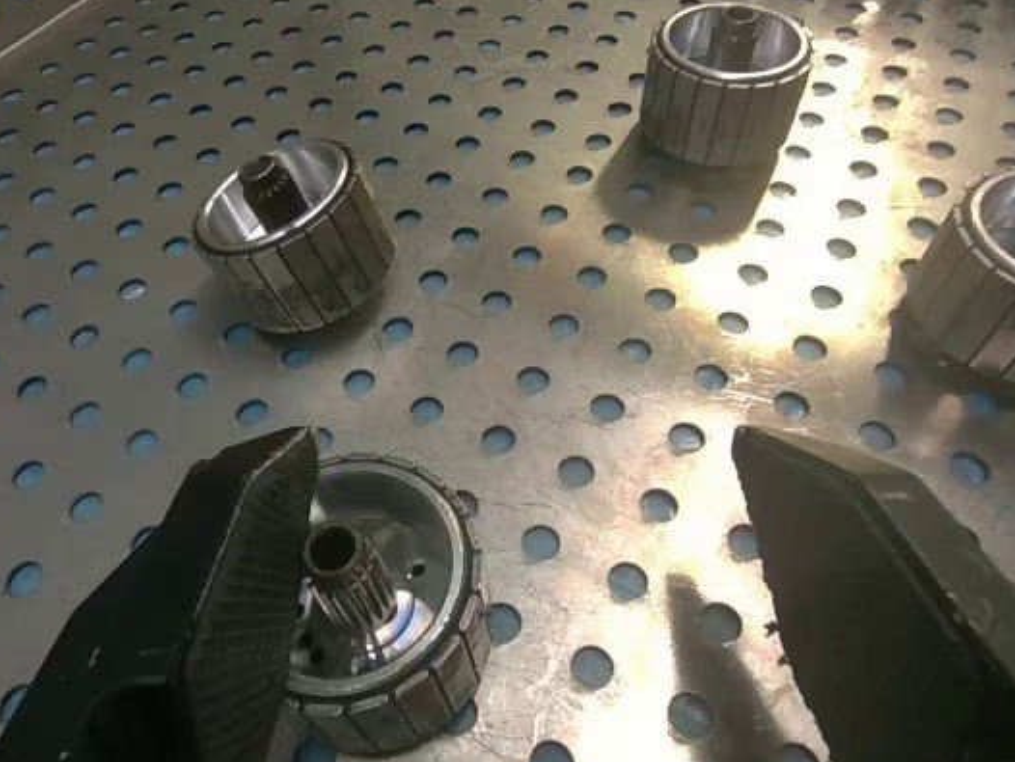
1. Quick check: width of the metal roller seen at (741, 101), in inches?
I'd put it at 1.3 in.
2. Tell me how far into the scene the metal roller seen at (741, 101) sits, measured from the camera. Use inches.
That's 6.4 in.
